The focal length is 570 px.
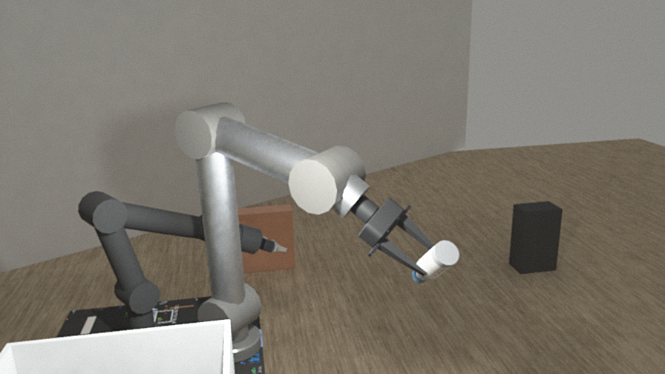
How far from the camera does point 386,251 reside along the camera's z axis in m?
1.027

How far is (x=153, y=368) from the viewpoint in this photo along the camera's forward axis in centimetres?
108.5

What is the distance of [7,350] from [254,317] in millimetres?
528

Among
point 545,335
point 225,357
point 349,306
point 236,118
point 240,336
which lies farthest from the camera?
point 349,306

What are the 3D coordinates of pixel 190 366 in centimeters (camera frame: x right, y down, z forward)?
(-27.5, 34.8, 109.7)

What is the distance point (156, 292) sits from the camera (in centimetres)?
135.4

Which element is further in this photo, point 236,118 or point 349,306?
point 349,306

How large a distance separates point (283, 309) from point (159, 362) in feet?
5.967

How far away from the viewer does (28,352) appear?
3.392 ft

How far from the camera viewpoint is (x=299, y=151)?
1.073 m

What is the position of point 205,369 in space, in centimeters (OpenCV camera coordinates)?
(-24.8, 35.6, 110.4)

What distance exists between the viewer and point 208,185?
4.003 feet

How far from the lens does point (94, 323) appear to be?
1.506 m

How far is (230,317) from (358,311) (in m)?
1.631

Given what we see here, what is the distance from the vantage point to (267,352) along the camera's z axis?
99.19 inches

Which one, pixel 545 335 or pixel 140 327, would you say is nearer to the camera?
pixel 140 327

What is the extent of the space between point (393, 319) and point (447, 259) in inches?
73.22

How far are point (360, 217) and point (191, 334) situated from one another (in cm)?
39.0

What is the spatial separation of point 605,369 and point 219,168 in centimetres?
195.2

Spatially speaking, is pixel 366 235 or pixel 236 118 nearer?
pixel 366 235

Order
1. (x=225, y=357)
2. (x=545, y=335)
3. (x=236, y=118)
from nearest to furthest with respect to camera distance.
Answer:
(x=225, y=357), (x=236, y=118), (x=545, y=335)

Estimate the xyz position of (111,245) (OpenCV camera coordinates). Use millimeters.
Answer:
(-495, 131, 1271)

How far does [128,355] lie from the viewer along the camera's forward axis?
3.504 feet
